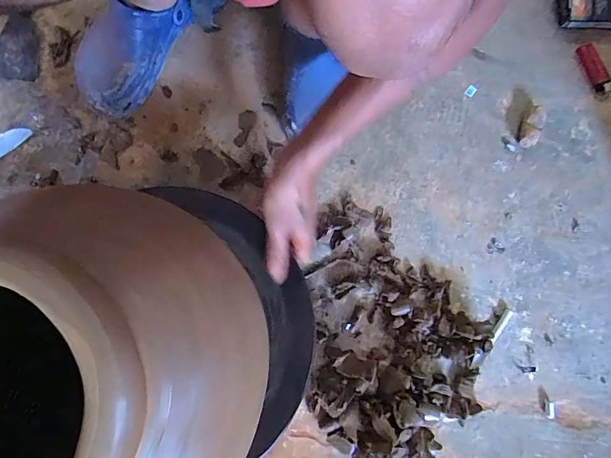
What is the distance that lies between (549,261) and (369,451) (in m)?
0.361

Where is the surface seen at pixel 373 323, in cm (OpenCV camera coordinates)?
(9.3, 13.0, 57.2)

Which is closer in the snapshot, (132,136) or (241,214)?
(241,214)

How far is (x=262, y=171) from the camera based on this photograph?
59.5 cm

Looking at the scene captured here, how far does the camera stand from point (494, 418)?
1.859ft

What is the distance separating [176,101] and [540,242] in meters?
0.563

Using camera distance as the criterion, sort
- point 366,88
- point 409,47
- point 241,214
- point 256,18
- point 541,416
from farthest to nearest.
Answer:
point 256,18, point 541,416, point 241,214, point 366,88, point 409,47

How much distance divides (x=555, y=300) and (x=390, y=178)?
0.285 m

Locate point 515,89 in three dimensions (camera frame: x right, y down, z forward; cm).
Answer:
(31.3, -20.8, 63.4)

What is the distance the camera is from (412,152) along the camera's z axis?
0.620 meters

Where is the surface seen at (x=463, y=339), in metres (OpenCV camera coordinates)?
(0.208, 0.147, 0.558)

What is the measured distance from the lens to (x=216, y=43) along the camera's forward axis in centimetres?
61.4

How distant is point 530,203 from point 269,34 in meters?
0.456

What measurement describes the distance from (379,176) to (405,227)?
82 millimetres

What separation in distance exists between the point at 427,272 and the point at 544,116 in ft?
0.947

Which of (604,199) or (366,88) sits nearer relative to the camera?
(366,88)

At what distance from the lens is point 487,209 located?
0.611m

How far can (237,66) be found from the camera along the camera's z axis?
0.617m

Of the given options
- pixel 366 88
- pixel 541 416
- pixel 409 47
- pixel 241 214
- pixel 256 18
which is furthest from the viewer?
pixel 256 18

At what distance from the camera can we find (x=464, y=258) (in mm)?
597

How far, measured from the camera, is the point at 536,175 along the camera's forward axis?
0.624 meters

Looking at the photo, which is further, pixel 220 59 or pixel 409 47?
pixel 220 59

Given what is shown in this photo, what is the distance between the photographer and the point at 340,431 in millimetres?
536
